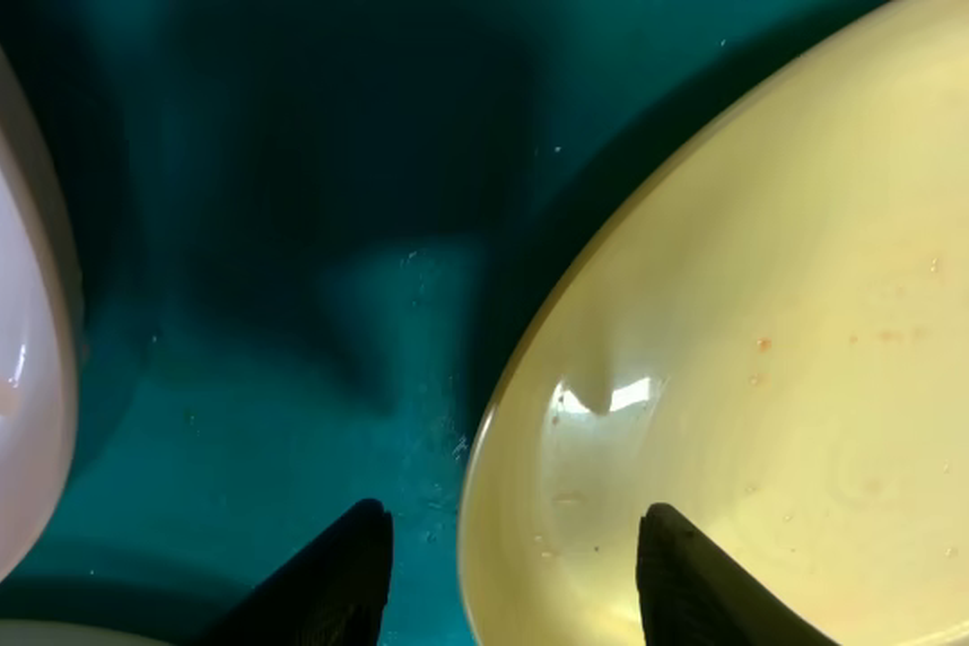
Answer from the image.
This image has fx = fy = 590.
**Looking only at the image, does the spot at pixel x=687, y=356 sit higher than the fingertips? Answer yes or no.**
yes

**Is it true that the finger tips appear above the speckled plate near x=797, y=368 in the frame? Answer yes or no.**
no

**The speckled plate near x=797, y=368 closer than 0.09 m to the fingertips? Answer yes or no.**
yes

